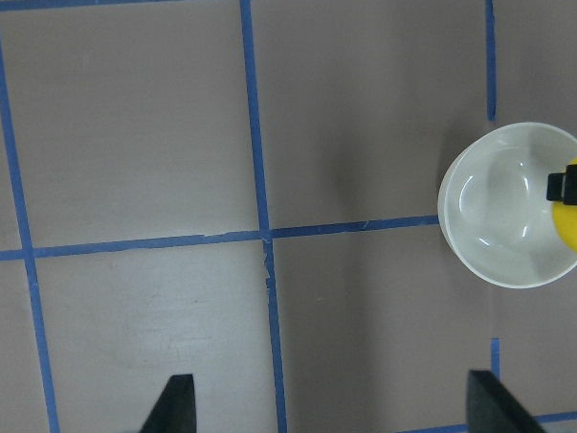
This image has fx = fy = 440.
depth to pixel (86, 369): 0.470 meters
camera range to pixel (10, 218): 0.449 meters
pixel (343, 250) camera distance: 0.470 meters
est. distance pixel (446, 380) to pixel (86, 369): 0.391 meters
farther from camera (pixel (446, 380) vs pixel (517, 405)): pixel (446, 380)
